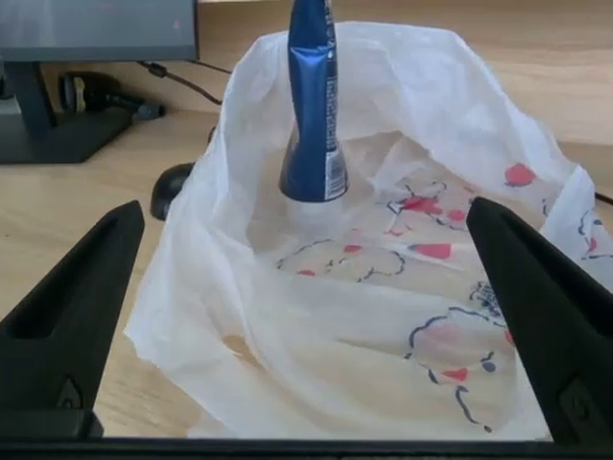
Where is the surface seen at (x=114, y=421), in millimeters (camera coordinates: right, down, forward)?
(-91, 91, 195)

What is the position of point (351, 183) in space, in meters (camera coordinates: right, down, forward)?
(0.042, -0.044, 0.405)

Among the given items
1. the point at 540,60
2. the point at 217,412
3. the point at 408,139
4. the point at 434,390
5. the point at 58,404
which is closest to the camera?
the point at 58,404

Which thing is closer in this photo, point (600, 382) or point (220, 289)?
point (600, 382)

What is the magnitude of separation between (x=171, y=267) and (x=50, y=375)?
0.481 feet

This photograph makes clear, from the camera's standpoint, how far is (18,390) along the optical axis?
0.06 meters

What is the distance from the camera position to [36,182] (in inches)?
16.90

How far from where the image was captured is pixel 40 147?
1.618 feet

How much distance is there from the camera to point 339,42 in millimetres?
357

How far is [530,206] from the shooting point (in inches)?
12.92

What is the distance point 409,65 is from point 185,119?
36.7 cm

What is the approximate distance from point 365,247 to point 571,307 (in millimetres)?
237

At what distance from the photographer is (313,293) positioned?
26.5 cm

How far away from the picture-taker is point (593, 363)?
0.08m

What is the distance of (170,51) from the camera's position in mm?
476

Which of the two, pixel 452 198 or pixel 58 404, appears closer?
pixel 58 404

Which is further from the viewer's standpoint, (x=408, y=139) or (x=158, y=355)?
(x=408, y=139)

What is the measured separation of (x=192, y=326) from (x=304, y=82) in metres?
0.17

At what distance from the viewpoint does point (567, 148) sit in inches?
19.82

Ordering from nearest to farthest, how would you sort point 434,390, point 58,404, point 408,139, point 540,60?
point 58,404 < point 434,390 < point 408,139 < point 540,60

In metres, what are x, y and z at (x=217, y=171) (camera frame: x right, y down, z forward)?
(-0.056, -0.037, 0.265)

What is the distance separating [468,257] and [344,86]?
17.9 centimetres

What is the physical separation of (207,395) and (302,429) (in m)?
0.04
